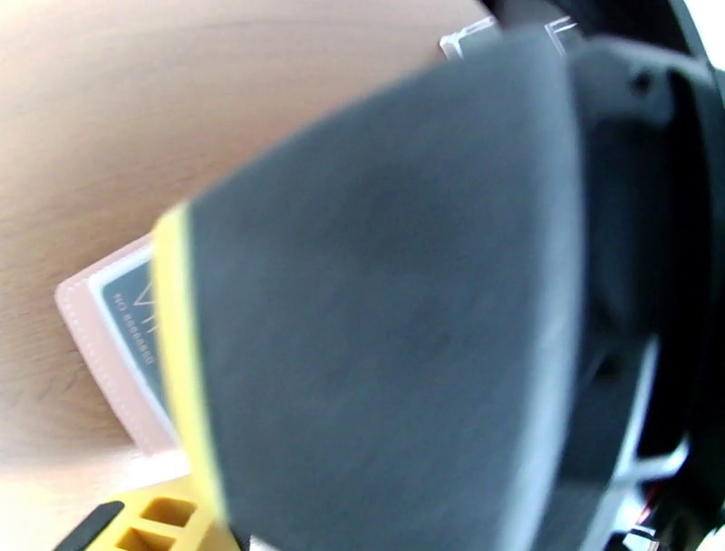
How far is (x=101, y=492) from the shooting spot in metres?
0.104

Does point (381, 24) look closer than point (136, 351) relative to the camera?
No

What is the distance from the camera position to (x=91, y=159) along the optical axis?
4.25 inches

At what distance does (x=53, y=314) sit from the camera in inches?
4.00

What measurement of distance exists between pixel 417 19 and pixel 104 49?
0.162 metres

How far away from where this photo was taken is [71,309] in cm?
10.5

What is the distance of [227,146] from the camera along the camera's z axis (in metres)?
0.130

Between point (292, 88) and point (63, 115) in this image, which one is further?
point (292, 88)

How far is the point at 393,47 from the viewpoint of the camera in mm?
164

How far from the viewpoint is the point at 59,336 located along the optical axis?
0.102 m

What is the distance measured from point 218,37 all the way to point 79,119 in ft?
0.218

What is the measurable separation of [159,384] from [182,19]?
0.485 feet

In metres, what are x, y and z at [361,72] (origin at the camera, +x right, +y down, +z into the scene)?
(0.007, -0.097, 0.155)

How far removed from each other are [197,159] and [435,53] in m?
0.141

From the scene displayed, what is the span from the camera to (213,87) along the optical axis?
127 mm

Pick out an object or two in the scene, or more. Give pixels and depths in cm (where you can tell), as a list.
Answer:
- dark credit card [127,318]
- card holder [95,350]: 10.8 cm

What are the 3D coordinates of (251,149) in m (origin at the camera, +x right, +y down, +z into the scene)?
(-0.036, -0.051, 0.134)
